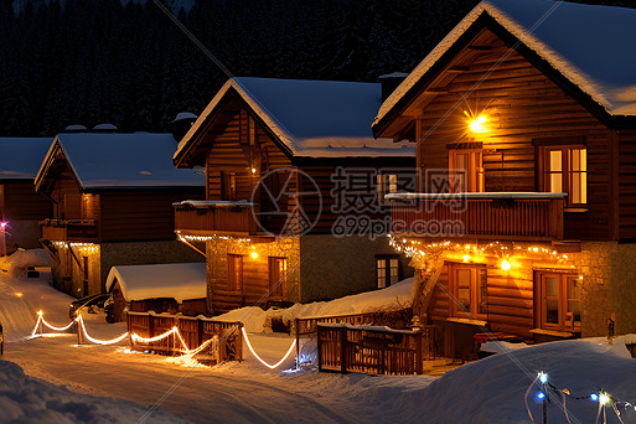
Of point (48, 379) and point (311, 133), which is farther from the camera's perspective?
point (311, 133)

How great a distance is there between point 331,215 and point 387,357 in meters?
11.0

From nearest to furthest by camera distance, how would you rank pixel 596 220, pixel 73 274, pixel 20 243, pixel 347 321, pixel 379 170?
pixel 596 220 < pixel 347 321 < pixel 379 170 < pixel 73 274 < pixel 20 243

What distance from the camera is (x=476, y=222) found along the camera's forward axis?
75.5 ft

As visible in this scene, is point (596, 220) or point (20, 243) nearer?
point (596, 220)

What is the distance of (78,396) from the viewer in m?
13.2

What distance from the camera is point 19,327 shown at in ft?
116

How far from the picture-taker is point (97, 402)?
13099 millimetres

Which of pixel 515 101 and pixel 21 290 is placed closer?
pixel 515 101

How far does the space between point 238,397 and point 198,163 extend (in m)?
19.6

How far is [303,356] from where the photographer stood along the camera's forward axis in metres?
24.1

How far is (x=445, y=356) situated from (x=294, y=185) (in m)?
9.06

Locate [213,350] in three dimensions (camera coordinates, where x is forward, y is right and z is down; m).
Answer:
(25.17, -2.98, 3.97)

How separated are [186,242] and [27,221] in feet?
75.1

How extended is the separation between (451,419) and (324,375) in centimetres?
594

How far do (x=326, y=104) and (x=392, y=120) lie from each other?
7325mm

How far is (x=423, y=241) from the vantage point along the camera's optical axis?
82.5ft

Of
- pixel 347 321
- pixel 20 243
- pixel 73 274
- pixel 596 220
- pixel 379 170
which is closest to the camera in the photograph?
pixel 596 220

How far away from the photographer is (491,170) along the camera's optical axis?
2446 centimetres

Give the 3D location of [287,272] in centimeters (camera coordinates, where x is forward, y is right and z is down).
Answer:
(3161, -111, 217)

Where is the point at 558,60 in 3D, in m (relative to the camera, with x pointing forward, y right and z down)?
(21.37, 5.99, -3.78)

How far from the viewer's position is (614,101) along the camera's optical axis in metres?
20.4

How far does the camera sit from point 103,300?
38.6 m
